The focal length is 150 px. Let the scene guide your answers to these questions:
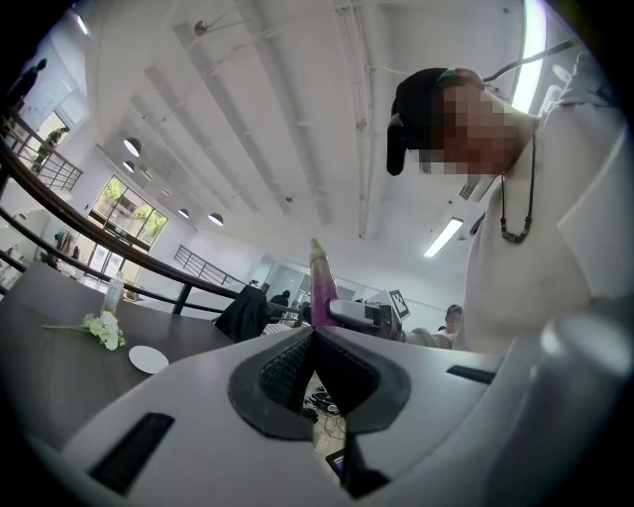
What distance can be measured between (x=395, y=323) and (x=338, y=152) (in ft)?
9.294

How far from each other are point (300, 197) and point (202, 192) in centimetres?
421.4

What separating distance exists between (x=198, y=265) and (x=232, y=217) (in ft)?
8.114

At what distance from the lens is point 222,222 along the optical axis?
417.2 cm

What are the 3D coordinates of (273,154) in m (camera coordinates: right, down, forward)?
(-0.903, -2.207, 2.939)

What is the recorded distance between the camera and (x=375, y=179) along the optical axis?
219.0cm

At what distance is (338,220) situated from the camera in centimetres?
407.3

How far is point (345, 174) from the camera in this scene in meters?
2.677

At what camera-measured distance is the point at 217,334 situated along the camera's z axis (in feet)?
2.890

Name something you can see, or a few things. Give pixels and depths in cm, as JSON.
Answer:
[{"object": "eggplant", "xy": [324, 288], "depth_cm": 21.4}]

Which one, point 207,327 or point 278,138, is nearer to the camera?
point 207,327

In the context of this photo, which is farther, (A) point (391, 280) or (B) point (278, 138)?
(A) point (391, 280)

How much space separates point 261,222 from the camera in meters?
5.370

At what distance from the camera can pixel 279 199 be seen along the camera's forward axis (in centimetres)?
432.6

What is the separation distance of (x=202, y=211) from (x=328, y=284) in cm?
837.8

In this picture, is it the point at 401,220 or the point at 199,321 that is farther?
the point at 401,220

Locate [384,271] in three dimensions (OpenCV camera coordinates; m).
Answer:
(1.744, 0.456, 3.494)

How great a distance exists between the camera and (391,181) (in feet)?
7.241
